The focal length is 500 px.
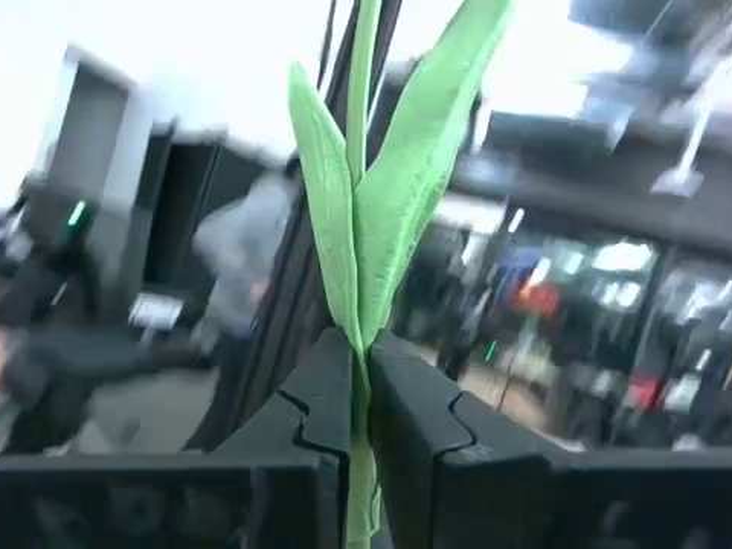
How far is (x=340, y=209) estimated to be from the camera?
0.352 ft

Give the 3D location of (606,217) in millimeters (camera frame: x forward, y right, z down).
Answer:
(3473, 1603, -386)

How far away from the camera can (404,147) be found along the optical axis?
113 mm

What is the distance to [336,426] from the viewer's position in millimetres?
66

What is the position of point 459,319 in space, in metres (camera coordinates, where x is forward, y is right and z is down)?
(3.544, 0.643, 0.312)

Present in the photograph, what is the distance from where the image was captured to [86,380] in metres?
0.49

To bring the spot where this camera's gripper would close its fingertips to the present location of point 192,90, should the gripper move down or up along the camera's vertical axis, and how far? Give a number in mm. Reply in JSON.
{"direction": "up", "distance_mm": 1277}

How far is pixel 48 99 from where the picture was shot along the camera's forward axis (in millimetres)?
3009

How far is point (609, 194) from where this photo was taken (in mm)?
3464

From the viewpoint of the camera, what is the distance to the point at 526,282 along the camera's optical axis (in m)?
3.53

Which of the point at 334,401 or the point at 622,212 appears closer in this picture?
the point at 334,401

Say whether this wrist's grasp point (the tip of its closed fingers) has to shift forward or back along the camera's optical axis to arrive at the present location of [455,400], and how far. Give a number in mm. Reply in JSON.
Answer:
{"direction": "back", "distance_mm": 37}

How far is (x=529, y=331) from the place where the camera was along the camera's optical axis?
3489mm

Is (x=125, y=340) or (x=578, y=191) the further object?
(x=578, y=191)

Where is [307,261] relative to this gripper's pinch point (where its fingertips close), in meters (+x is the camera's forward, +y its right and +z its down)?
(0.313, -0.052, -0.029)

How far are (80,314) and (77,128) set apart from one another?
324.5 centimetres

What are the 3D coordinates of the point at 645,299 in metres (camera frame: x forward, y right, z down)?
(3.422, 1.830, 0.164)

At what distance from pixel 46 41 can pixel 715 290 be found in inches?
180.31

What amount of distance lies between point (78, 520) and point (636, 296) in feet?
12.63

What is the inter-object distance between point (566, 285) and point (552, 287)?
0.09m

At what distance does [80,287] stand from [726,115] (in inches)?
155.03

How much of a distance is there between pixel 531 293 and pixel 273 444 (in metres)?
3.65

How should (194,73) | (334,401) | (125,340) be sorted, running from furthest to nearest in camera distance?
1. (194,73)
2. (125,340)
3. (334,401)

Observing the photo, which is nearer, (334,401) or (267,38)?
(334,401)

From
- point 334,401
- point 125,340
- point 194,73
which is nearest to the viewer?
point 334,401

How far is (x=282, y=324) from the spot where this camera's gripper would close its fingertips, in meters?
0.33

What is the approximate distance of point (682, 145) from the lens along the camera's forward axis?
337.3 centimetres
